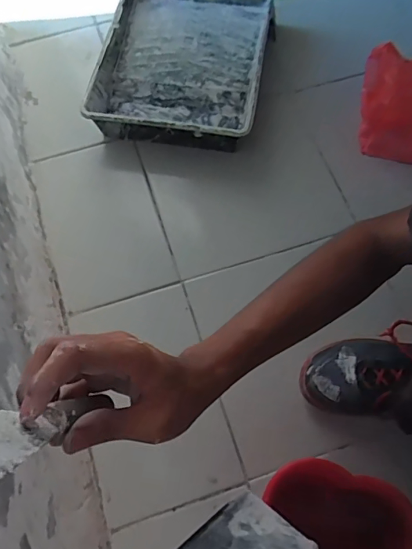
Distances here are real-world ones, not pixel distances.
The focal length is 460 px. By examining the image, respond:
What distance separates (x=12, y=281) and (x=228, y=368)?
12.84 inches

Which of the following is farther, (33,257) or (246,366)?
(33,257)

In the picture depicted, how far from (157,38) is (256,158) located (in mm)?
287

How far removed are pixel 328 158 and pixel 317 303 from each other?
47.2 centimetres

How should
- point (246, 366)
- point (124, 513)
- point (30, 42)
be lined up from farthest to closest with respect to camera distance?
1. point (30, 42)
2. point (124, 513)
3. point (246, 366)

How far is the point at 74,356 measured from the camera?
0.27 meters

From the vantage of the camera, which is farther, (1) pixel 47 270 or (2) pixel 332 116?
(2) pixel 332 116

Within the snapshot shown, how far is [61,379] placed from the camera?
0.27m

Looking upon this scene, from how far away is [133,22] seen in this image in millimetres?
901

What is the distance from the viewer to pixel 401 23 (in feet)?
3.39

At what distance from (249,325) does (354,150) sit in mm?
540

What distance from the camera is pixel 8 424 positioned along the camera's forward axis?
25.3cm

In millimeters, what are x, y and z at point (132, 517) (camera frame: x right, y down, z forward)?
(-93, 310, 571)

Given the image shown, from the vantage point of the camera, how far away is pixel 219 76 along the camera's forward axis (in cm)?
83.7

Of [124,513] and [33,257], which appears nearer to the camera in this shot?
[124,513]

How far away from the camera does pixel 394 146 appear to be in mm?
769

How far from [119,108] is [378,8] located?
63.2 centimetres

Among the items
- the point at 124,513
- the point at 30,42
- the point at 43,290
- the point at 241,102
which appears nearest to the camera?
the point at 124,513

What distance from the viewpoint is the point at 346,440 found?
1.958ft

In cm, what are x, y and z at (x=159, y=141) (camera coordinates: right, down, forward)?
(-8.1, -23.4, 81.4)

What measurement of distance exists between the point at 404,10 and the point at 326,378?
0.89 meters

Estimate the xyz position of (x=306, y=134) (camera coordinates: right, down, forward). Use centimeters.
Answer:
(18.3, -25.4, 83.3)

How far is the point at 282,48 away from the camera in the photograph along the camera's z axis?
889 millimetres
